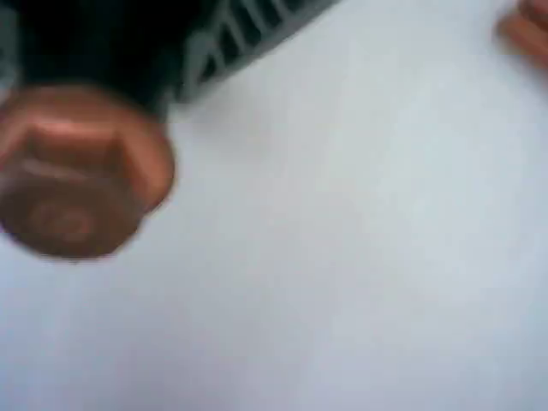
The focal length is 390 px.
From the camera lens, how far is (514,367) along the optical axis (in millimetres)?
215

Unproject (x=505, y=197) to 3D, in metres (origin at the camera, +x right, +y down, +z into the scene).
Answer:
(0.139, -0.001, 0.230)

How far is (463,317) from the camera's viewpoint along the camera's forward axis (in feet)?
0.728

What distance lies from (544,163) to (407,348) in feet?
0.445

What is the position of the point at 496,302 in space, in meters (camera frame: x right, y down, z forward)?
(0.129, 0.059, 0.221)

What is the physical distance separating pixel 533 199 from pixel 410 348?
0.372 feet

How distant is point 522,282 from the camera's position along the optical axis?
0.727 feet

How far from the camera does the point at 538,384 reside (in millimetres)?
213

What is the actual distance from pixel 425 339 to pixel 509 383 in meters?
0.049

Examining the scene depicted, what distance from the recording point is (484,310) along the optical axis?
221 millimetres

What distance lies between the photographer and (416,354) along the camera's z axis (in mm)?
221

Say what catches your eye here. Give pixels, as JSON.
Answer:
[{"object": "bolt", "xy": [77, 171]}]

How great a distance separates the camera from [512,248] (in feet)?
0.738

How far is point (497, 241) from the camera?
0.226m
